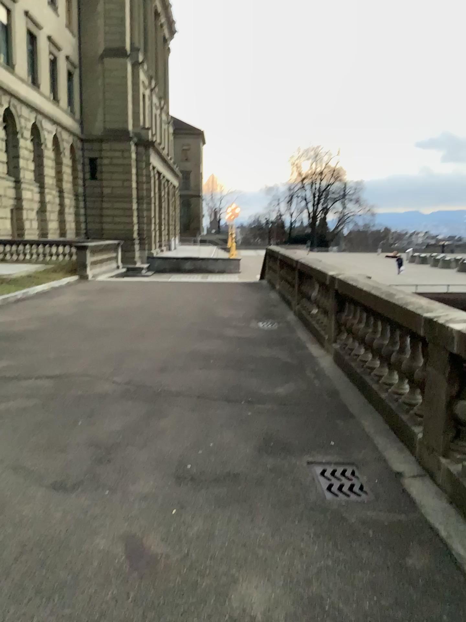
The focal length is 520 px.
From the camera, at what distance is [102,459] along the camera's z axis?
3.44 m

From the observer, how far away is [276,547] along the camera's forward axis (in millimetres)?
2637

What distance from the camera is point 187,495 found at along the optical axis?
3074 mm

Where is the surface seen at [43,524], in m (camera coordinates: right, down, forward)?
(-0.97, 1.14, 2.67)

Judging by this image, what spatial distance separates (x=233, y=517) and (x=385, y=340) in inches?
92.5

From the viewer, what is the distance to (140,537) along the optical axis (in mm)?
2637

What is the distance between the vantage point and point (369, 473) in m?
3.50

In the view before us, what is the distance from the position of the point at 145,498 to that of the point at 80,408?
60.3 inches

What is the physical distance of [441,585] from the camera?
7.89 feet

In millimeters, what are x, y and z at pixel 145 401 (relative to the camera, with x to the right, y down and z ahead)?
(-763, 854, 4566)

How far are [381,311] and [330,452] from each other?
4.78 ft

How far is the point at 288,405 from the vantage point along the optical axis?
4.66 m

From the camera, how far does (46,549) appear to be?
8.16 feet

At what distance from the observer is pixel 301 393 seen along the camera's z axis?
498 centimetres

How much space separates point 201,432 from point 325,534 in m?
1.45

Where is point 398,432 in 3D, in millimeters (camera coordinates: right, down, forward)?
(1326, 1024, 4129)

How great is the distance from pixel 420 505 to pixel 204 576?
1.45 meters
